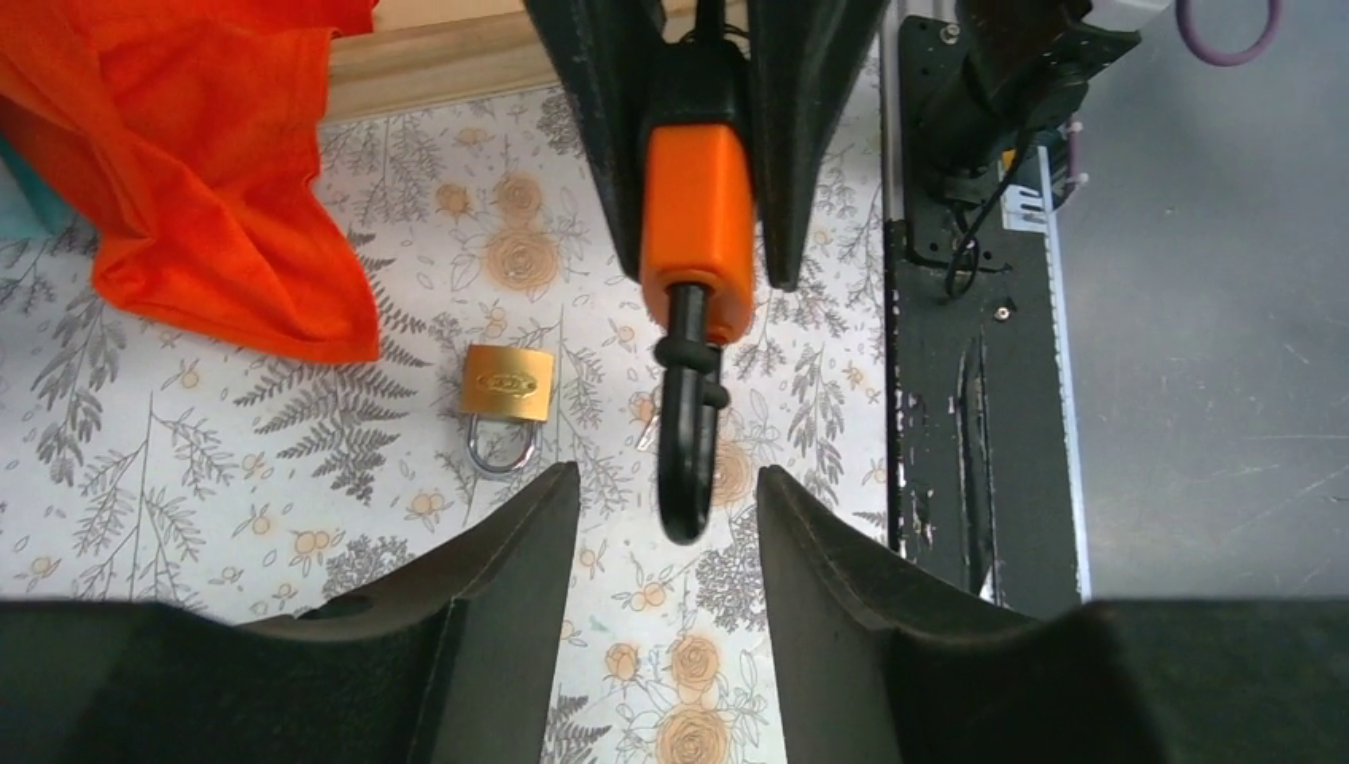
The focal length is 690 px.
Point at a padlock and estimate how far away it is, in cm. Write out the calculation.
Position in the image: (508, 373)
Endpoints: (499, 475), (510, 347)
Span in pixels = sqrt((510 - 499)^2 + (475 - 347)^2) = 128 px
Real span: about 7.1 cm
Distance = focal length * real span / span in pixels = 690 * 7.1 / 128 = 38.3 cm
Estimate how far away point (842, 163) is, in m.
0.474
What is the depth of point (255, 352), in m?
0.371
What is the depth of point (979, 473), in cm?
43.3
